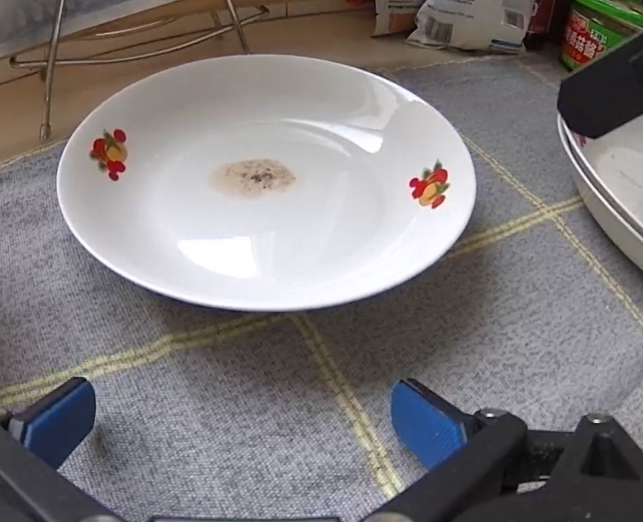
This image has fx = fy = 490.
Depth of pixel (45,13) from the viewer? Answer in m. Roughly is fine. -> 0.21 m.
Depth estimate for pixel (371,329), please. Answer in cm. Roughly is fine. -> 18 cm.
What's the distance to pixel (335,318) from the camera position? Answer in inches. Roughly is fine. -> 7 in.
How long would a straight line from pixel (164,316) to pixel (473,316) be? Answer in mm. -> 120 mm.
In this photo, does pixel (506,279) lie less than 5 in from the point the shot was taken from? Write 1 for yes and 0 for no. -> 0
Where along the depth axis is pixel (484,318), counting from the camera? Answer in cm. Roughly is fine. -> 19 cm.
